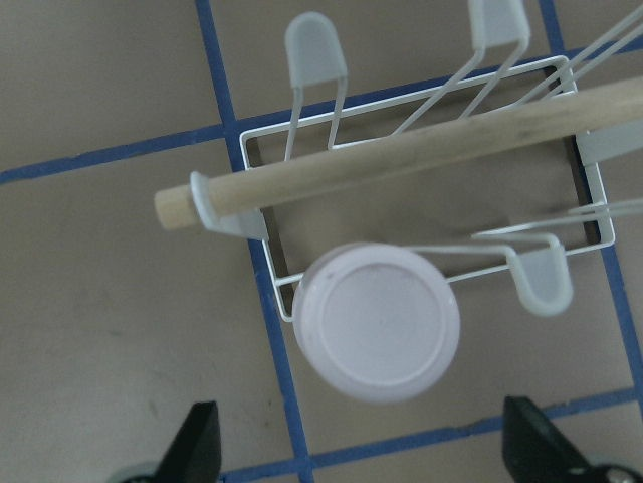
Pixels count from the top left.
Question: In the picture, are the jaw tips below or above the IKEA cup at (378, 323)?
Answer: In the picture, the jaw tips are below the IKEA cup at (378, 323).

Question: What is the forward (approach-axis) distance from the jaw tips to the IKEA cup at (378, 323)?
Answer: The IKEA cup at (378, 323): 10 millimeters.

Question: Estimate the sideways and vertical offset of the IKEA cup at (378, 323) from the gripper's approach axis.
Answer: The gripper should go 8 millimeters right and 27 millimeters up.

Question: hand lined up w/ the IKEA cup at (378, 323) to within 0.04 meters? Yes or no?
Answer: yes

